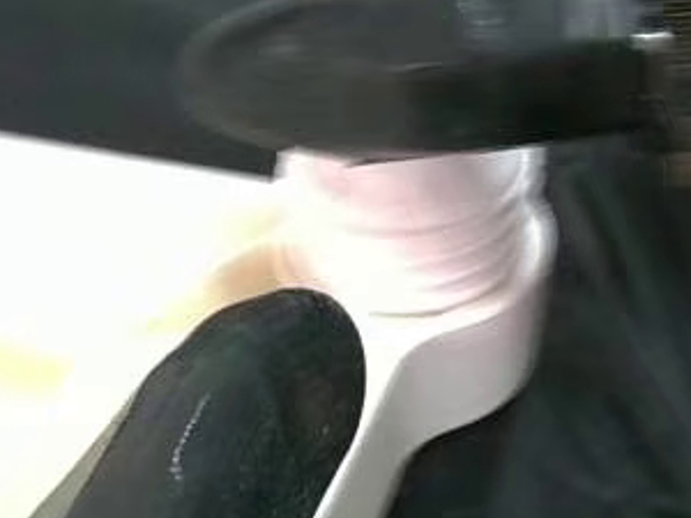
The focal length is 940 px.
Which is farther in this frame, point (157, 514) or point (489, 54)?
point (489, 54)

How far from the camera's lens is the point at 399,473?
7.15 inches

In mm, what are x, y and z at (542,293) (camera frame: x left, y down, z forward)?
(-45, 8, 213)

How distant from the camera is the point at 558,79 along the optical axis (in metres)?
0.12

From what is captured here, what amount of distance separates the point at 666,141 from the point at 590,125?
0.01 m

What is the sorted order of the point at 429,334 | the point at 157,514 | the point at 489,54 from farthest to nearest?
the point at 429,334 → the point at 489,54 → the point at 157,514

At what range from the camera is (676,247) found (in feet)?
0.71

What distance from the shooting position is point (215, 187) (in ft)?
0.73

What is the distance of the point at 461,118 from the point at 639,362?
3.59 inches

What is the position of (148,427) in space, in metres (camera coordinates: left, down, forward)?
(0.014, 0.012, 0.072)

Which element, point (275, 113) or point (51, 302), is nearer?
point (275, 113)

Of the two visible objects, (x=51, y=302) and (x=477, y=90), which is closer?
(x=477, y=90)

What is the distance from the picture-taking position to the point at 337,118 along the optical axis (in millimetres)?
135

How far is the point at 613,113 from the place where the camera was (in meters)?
0.13

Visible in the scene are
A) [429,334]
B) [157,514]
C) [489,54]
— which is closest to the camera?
[157,514]

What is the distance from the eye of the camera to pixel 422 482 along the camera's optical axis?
0.18 m

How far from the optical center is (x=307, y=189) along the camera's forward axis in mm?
183

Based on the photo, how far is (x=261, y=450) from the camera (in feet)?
0.25

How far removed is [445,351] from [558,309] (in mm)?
40

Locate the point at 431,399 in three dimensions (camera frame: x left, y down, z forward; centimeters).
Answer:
(-1.7, 2.8, 18.5)

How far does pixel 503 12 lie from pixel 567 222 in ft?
0.37

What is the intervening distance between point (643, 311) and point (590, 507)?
53mm

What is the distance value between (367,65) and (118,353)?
0.267 feet
